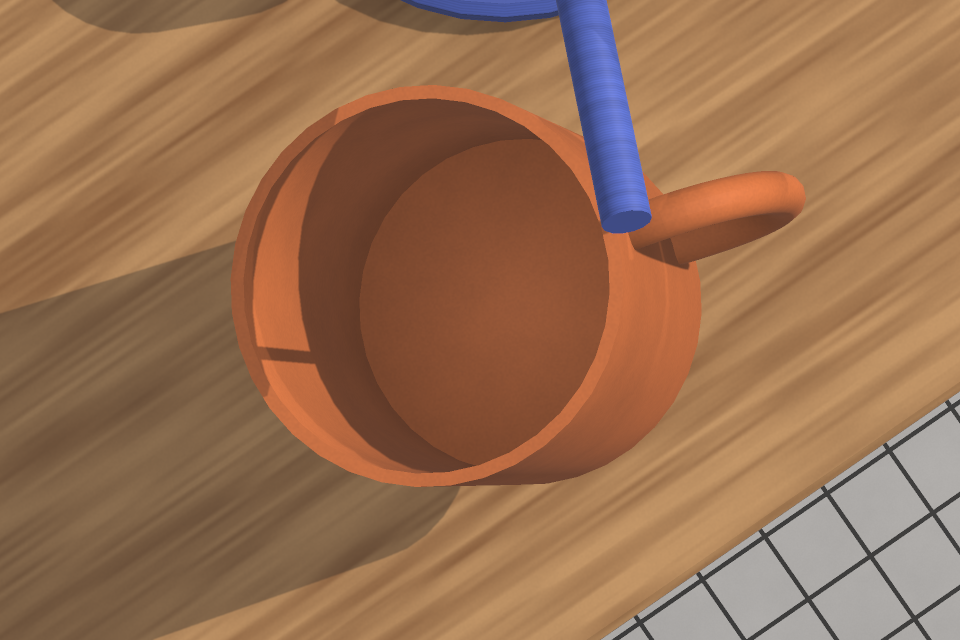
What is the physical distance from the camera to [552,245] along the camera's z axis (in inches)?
38.48

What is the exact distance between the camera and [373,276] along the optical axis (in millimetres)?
987

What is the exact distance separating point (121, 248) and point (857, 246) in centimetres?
19.5

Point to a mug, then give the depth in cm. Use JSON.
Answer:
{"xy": [472, 291], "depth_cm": 98.1}

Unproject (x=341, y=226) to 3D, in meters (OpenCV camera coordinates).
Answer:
(-0.034, -0.023, 0.952)

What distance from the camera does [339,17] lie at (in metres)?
1.044

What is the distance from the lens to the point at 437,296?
983 mm

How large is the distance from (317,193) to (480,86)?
0.444 ft

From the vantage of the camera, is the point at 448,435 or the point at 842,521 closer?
the point at 448,435

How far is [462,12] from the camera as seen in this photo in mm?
1033

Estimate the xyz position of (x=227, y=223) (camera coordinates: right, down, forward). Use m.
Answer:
(-0.067, -0.026, 1.040)

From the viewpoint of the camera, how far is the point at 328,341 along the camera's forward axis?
0.950 meters

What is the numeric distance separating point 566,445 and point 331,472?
6.15 inches

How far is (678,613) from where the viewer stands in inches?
77.24

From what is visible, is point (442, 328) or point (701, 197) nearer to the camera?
point (701, 197)

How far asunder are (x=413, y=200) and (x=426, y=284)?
0.070 feet

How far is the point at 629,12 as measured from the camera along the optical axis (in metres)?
1.043

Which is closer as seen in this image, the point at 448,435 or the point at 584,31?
the point at 584,31
